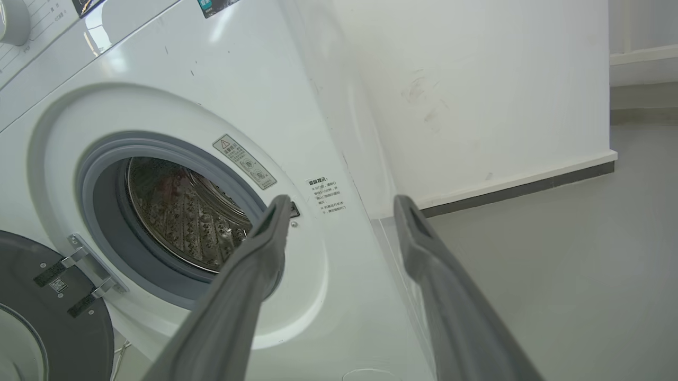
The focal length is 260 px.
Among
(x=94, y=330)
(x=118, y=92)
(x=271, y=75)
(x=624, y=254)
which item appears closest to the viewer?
(x=271, y=75)

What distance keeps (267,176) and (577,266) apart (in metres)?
0.76

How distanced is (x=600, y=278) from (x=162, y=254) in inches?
37.97

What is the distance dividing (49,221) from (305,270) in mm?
449

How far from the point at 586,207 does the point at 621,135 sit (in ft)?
1.58

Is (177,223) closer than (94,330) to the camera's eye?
No

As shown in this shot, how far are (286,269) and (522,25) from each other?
0.86 m

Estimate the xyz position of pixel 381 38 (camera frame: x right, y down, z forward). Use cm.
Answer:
(12.6, -43.7, 75.8)

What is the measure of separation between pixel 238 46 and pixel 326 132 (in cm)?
11.4

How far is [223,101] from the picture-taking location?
270 mm

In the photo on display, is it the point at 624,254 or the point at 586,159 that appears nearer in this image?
the point at 624,254

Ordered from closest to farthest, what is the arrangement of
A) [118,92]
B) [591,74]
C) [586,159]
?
1. [118,92]
2. [591,74]
3. [586,159]

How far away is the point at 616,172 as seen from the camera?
31.89 inches

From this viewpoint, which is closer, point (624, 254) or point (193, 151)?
point (193, 151)

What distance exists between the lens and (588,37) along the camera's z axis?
26.60 inches

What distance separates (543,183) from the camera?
86.6 centimetres

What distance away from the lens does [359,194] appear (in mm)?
305

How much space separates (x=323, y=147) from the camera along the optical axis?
27.9 centimetres

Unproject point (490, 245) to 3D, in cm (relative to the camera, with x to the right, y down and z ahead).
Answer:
(45.6, 17.4, 77.6)

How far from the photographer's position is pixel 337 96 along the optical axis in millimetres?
341

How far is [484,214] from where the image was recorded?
898mm

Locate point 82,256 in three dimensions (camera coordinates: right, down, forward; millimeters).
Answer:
(-453, 122, 447)

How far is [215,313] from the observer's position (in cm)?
6.3
